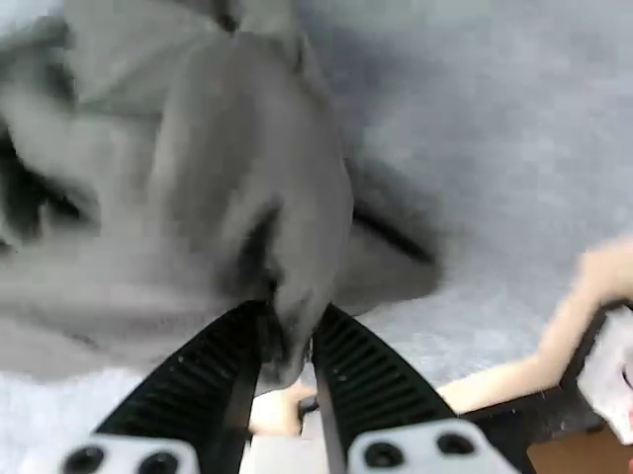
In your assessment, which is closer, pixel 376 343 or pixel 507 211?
pixel 376 343

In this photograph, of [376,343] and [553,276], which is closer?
[376,343]

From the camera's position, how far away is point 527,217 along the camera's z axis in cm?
21.2

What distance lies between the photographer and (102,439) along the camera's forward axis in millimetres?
76

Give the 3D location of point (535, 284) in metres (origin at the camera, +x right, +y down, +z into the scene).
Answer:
(0.116, 0.026, 0.228)

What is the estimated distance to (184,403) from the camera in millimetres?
89

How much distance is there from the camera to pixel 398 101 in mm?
190

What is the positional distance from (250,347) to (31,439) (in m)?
0.257

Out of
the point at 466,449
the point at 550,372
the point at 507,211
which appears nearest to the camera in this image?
the point at 466,449

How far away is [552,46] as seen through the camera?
0.181 metres

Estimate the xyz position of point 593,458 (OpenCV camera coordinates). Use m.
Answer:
(0.171, 0.134, 0.265)

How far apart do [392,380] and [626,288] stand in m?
0.195

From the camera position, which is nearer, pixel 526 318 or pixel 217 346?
pixel 217 346

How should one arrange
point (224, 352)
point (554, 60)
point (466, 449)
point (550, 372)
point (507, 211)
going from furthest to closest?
1. point (550, 372)
2. point (507, 211)
3. point (554, 60)
4. point (224, 352)
5. point (466, 449)

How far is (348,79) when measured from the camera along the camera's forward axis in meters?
0.186

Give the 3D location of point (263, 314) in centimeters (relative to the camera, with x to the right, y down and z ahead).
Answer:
(-1.2, 2.3, 12.6)

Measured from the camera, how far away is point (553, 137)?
196mm

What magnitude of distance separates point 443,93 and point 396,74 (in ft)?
0.072

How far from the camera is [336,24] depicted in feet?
0.579

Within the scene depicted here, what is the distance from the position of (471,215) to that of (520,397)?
0.123 m

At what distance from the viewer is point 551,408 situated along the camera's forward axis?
0.262 metres

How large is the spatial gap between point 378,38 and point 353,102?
0.086 feet

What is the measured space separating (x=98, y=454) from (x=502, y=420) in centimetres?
25.4
